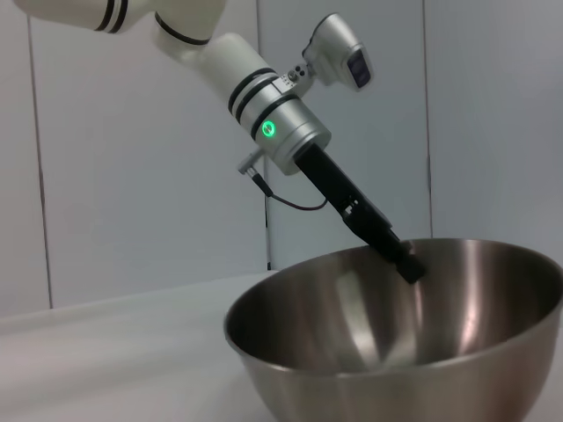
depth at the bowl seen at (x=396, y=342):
45.1cm
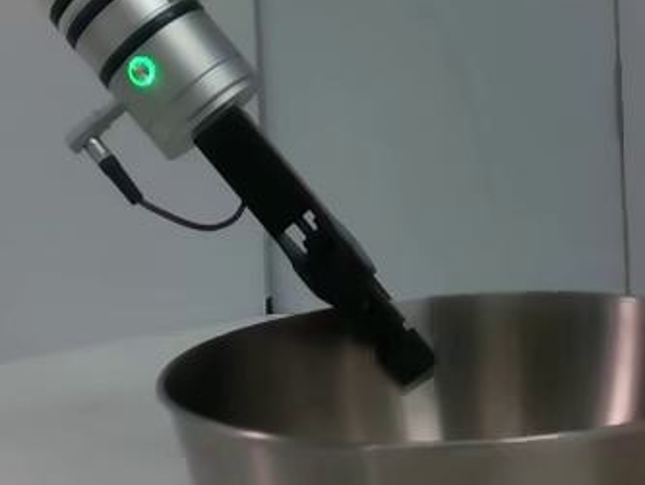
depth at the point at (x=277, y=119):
102.0cm
